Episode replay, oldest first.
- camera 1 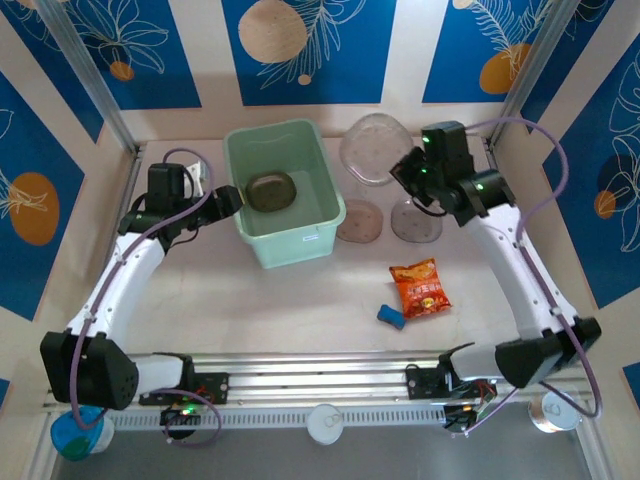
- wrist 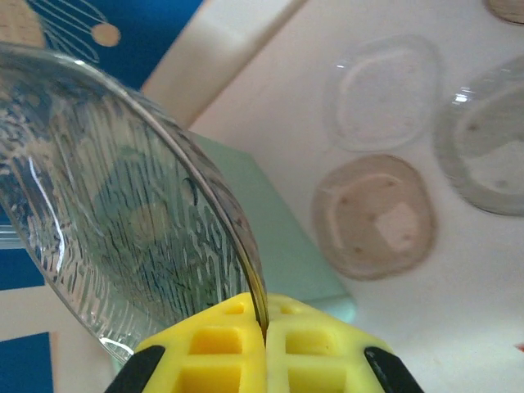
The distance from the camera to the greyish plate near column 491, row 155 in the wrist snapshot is 12.6 inches.
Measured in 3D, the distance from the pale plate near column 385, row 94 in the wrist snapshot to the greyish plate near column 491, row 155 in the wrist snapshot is 5.5 inches.
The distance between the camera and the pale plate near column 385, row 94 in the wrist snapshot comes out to 15.7 inches.
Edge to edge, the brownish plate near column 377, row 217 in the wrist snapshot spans 5.7 inches.
